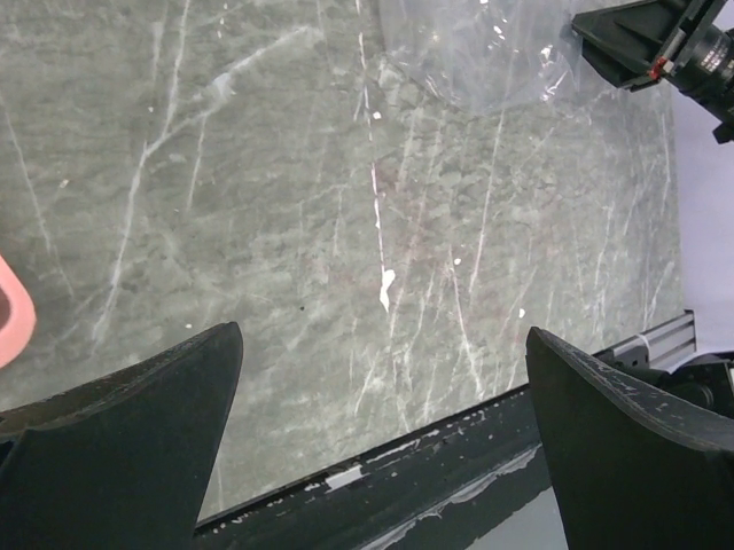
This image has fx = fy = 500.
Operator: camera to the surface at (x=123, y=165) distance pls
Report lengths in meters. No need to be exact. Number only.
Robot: 0.28
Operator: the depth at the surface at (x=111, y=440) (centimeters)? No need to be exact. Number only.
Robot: 9
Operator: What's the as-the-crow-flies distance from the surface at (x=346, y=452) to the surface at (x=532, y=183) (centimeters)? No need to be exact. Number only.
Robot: 33
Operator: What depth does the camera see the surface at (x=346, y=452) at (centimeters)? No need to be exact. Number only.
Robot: 36
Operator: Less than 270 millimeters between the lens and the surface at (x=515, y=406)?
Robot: nope
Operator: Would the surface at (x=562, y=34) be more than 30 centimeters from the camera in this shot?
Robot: yep
